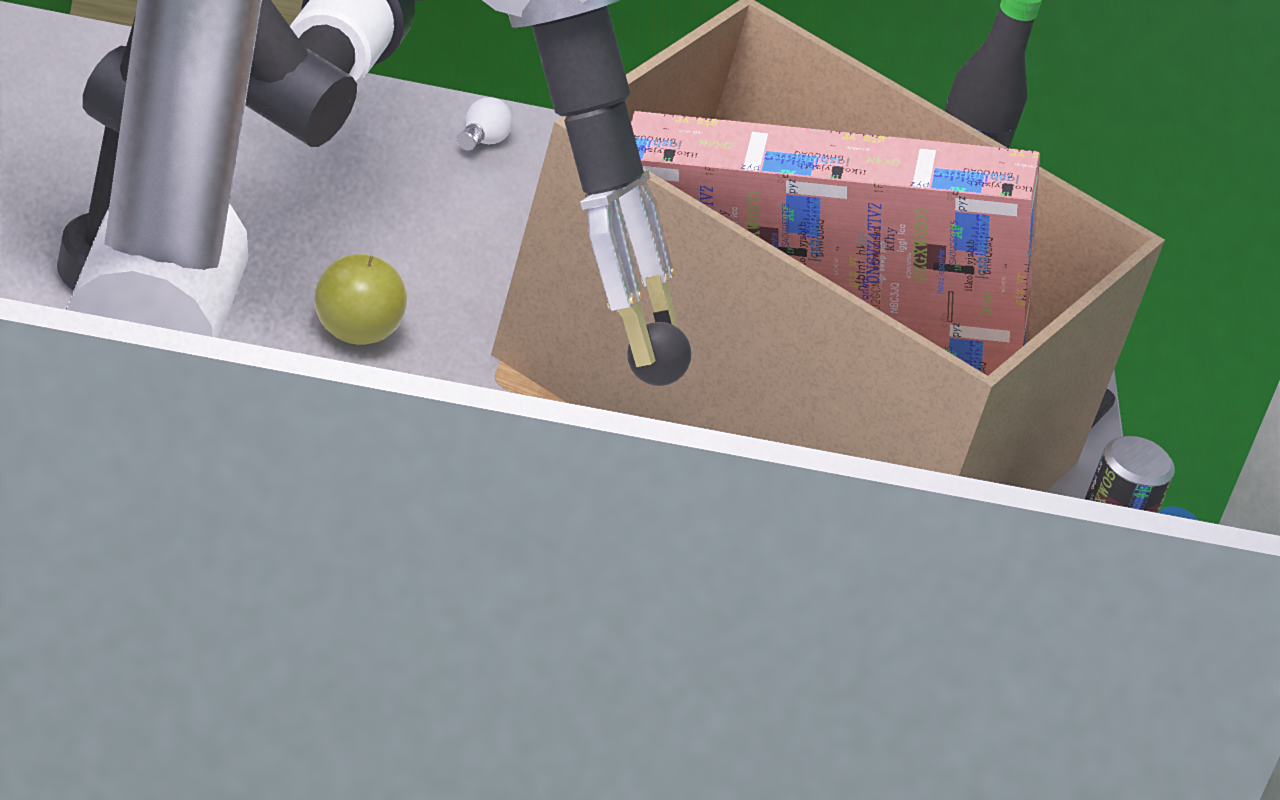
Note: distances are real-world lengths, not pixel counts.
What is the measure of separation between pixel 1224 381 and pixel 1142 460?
5.214 feet

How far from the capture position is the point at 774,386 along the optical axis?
303.2 centimetres

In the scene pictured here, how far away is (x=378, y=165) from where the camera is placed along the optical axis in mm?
3329

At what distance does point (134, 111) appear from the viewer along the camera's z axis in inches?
107.00

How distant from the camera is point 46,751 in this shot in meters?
2.783

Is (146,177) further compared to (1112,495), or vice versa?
(1112,495)

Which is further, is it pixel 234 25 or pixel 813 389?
pixel 813 389

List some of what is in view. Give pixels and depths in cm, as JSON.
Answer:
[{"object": "bulb", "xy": [485, 123], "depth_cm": 335.7}]

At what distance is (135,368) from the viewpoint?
8.464 ft

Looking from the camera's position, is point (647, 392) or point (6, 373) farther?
point (647, 392)

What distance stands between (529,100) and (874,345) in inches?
70.56

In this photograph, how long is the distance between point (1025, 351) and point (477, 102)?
60.7 centimetres

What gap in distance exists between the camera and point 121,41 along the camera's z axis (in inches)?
132.94

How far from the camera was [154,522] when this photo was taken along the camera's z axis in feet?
8.720

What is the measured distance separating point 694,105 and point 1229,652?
72.8 centimetres

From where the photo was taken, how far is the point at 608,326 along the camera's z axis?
3.097 meters

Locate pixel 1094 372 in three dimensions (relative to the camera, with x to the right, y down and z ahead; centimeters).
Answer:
(33.8, -2.0, 314.0)

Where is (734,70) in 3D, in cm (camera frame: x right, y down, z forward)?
(7.3, -25.4, 325.7)
